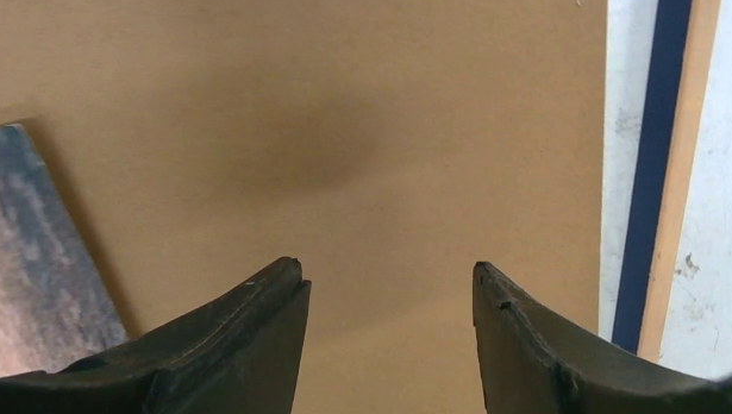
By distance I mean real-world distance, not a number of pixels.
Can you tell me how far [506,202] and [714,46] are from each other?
4.97 inches

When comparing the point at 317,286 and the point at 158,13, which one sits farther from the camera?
the point at 317,286

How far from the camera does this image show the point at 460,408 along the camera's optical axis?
0.842ft

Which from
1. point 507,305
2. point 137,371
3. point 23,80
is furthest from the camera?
point 23,80

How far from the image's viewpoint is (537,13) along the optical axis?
201 mm

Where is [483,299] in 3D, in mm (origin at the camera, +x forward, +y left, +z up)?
(123, -29, -22)

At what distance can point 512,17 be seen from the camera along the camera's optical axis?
0.199 metres

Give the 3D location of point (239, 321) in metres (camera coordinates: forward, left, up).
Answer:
(0.097, 0.023, -0.021)

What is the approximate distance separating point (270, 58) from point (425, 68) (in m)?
0.058

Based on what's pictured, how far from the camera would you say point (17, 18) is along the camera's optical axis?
164mm

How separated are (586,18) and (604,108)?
40 mm

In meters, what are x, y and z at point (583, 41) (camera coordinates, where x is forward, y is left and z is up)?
(0.209, -0.091, 0.070)

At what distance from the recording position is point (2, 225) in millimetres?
177

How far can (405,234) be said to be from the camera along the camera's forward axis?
0.218 m

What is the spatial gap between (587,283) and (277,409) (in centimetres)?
18.6

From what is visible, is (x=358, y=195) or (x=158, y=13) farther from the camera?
(x=358, y=195)

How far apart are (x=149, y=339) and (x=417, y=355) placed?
0.554 feet

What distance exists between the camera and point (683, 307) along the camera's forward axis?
0.912 feet

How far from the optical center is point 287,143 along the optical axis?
0.195 metres

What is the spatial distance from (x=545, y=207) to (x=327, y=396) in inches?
5.18

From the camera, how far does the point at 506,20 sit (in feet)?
0.654

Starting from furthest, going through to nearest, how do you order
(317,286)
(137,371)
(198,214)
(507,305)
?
(317,286) > (198,214) > (507,305) > (137,371)

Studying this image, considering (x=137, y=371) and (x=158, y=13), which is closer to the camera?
(x=137, y=371)
